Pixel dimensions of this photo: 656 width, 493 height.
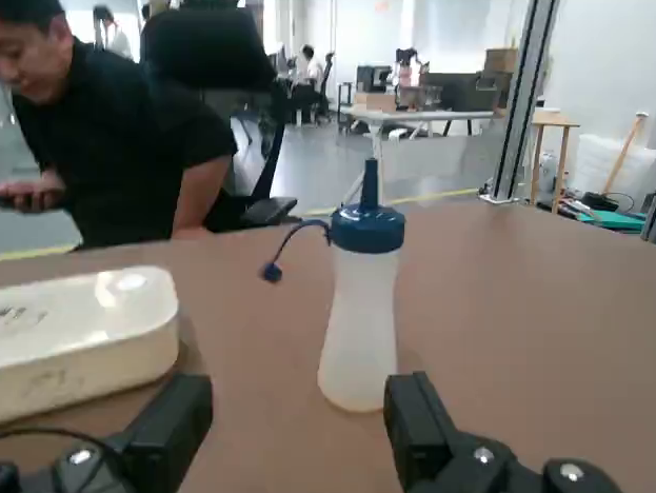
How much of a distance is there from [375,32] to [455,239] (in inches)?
213.60

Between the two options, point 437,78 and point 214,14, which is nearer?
point 214,14

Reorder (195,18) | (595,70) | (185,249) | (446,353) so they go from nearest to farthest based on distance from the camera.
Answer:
1. (446,353)
2. (185,249)
3. (195,18)
4. (595,70)

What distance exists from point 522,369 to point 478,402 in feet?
0.229

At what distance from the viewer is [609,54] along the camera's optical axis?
9.986 feet

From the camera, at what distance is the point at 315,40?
219.74 inches

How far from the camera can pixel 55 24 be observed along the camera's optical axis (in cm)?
75.3

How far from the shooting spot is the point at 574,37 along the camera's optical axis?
3.281 metres

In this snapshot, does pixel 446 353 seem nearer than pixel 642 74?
Yes

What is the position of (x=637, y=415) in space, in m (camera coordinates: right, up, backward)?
(0.253, -0.138, -0.329)

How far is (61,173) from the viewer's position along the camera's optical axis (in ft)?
3.165

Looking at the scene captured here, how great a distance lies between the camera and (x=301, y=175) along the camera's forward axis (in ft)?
12.915

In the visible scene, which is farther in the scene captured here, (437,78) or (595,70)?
(595,70)

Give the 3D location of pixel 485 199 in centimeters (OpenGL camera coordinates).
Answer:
(33.0, 9.8, -85.0)

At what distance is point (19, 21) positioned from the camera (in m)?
0.699

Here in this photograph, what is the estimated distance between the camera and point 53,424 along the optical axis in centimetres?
31.0

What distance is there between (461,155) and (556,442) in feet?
8.719

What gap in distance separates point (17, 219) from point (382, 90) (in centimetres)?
253.3

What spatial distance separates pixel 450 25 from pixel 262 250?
4884 millimetres

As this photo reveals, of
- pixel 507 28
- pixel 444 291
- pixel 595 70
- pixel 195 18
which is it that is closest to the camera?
pixel 444 291

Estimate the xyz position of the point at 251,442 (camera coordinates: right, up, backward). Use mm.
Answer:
(-57, -146, -299)

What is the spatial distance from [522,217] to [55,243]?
8.297ft

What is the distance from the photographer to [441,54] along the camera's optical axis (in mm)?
4724
